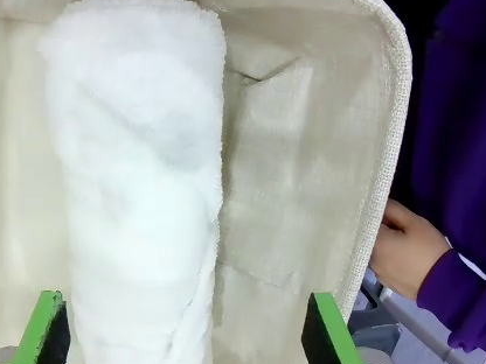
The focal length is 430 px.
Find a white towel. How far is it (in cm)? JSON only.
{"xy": [134, 180], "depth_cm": 18.2}
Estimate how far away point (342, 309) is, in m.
0.19
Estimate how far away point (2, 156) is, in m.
0.23
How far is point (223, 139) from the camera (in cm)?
26.5
